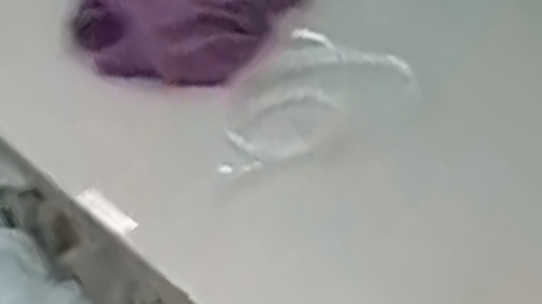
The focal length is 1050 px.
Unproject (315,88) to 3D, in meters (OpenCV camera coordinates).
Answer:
(0.028, -0.039, 0.654)

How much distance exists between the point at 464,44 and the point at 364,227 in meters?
0.140

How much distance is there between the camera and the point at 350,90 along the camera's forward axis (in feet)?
2.110

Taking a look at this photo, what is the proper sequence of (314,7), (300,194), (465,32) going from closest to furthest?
(300,194)
(465,32)
(314,7)

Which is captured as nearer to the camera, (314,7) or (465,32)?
(465,32)

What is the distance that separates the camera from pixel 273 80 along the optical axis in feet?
2.161

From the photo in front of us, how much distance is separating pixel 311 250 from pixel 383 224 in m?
0.046

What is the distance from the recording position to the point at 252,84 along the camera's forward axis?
65.8cm

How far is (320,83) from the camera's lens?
664 millimetres

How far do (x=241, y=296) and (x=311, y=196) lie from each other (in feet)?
0.225

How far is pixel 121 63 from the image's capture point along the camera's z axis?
2.370 feet

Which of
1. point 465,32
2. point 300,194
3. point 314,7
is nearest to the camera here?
point 300,194

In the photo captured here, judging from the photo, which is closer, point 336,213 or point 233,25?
point 336,213

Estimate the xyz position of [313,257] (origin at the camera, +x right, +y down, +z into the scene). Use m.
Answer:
(0.024, 0.059, 0.596)

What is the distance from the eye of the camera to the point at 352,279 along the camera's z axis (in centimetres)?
60.2

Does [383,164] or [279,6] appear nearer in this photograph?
[383,164]

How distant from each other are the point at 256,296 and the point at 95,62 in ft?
0.730

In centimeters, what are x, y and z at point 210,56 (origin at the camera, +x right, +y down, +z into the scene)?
(-4.0, -6.4, 70.3)

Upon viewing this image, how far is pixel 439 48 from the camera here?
2.196 feet

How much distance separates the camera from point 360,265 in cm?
60.3

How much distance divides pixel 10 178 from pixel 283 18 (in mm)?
449

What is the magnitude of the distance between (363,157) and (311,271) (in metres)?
0.075

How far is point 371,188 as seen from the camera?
0.613 meters
